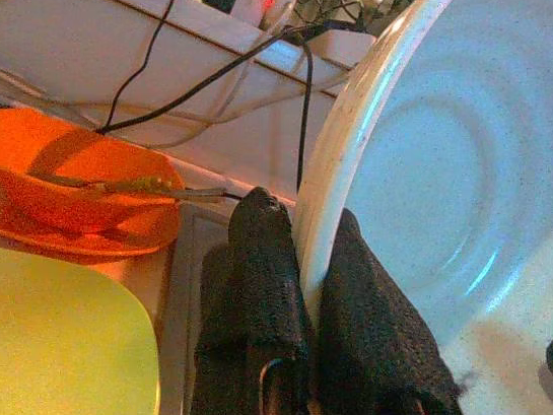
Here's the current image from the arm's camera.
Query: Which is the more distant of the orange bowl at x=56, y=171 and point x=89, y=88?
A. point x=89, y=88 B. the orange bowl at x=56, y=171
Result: A
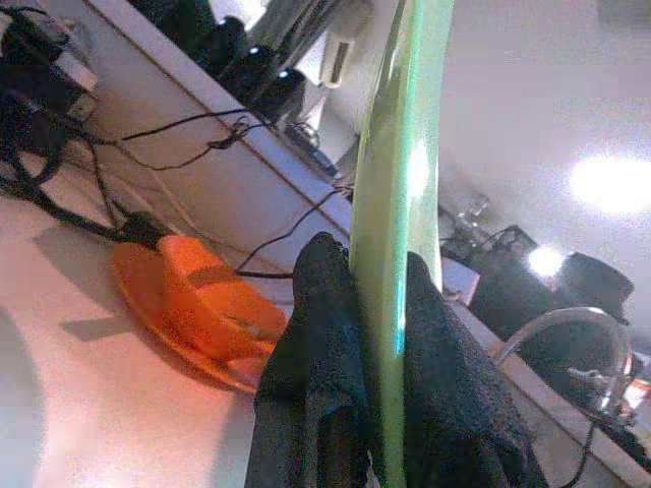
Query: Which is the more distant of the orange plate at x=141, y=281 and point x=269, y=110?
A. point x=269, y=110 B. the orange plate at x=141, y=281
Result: A
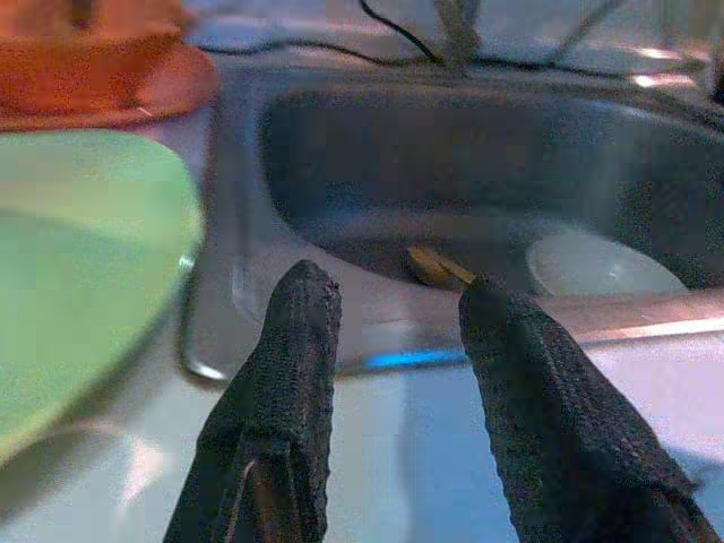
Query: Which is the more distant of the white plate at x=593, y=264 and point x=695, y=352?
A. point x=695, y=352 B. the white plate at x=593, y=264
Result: B
